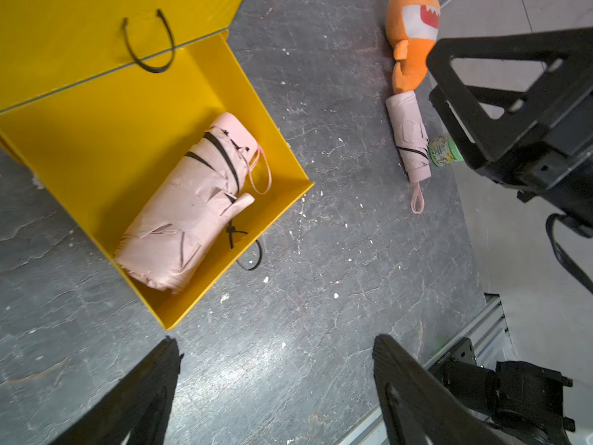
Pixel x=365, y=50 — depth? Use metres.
0.492
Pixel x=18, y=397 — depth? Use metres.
0.162
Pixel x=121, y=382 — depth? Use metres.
0.068
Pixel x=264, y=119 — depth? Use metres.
0.254
